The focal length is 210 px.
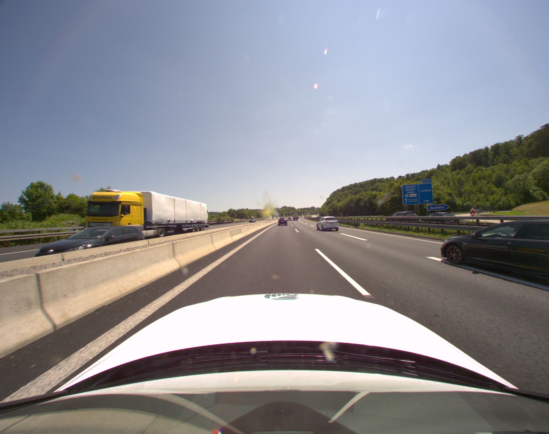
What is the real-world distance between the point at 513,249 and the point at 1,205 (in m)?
59.2

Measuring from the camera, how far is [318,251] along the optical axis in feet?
30.1

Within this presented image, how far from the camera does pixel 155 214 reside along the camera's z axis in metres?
18.4

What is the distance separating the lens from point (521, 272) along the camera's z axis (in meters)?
4.80

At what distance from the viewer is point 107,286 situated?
3848 millimetres

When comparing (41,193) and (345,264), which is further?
(41,193)

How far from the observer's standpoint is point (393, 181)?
220 ft

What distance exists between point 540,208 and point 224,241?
9412 cm

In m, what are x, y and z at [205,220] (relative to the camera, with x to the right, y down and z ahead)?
(-10.57, 0.73, 29.76)

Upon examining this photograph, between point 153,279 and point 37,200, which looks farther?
point 37,200

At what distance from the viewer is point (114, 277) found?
4.11 meters

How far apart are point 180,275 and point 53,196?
2497 inches

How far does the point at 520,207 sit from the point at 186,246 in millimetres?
107359

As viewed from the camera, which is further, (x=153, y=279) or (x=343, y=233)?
(x=343, y=233)

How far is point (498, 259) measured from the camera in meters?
5.21

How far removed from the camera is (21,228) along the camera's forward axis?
15520 millimetres

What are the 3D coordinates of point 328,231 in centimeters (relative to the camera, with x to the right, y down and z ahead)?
(528, 165, 2164)

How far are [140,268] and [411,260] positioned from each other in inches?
318

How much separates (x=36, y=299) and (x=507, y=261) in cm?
909

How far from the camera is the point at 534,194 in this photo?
78910mm

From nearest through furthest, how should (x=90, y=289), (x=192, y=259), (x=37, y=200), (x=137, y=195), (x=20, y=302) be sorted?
(x=20, y=302), (x=90, y=289), (x=192, y=259), (x=137, y=195), (x=37, y=200)

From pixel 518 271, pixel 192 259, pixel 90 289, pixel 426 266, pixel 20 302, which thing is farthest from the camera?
pixel 192 259

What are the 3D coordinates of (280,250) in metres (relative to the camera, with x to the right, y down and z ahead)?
(0.10, 1.60, 9.55)
